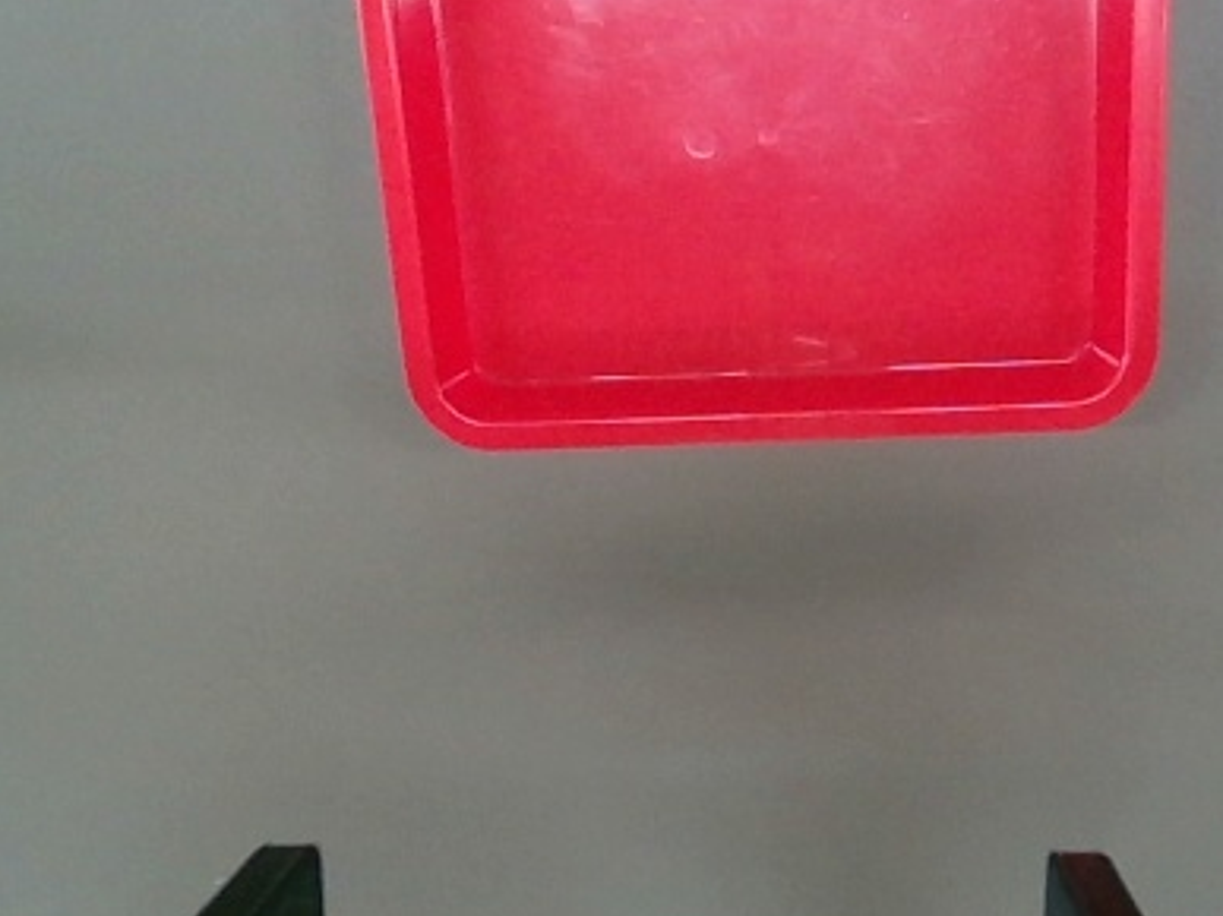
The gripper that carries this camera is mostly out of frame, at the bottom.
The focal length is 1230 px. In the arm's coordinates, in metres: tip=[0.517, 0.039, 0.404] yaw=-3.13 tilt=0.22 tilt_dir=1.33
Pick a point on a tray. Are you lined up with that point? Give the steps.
Tray: pixel (766, 99)
Where the gripper would land: (791, 284)
Offset right in the picture ≈ -0.010 m
Offset up in the picture ≈ 0.082 m
Picture right, in the arm's axes = (cos(yaw), sin(yaw)) = (cos(-3.13), sin(-3.13)) = (-1.000, -0.012)
Picture up, in the arm's axes = (-sin(yaw), cos(yaw)) = (0.012, -1.000)
Move = offset right * picture right + offset up * picture up = -0.010 * (-1.000, -0.012) + 0.082 * (0.012, -1.000) = (0.011, -0.082) m
Target = tip + move = (0.517, 0.039) + (0.011, -0.082) = (0.528, -0.043) m
Distance to move = sqrt(0.011^2 + (-0.082)^2) = 0.083 m
Lined up (within 0.02 m)? 0.083 >= 0.02, so no
